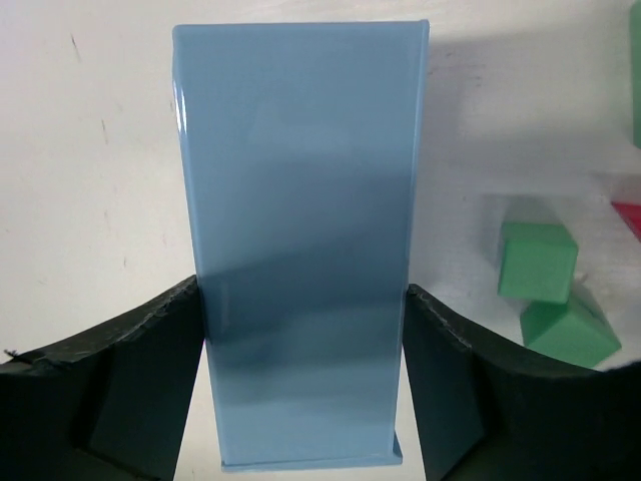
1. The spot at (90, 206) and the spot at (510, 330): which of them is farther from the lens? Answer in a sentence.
It's the spot at (90, 206).
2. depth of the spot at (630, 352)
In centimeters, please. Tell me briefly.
Estimated at 20.2 cm.
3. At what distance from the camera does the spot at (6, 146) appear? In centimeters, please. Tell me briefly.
Roughly 33.0 cm.
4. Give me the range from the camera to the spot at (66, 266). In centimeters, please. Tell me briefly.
Roughly 35.2 cm from the viewpoint.
